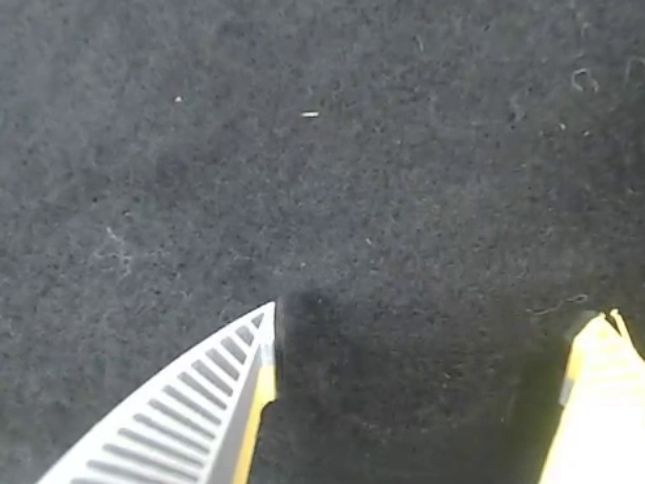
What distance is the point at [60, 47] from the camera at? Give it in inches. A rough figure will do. 5
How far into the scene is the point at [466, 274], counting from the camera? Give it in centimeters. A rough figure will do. 13
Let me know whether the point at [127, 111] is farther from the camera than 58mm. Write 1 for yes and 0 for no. 1
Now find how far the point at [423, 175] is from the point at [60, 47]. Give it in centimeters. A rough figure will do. 8
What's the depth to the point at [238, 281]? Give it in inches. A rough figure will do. 5
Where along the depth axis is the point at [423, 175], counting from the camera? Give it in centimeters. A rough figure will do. 13
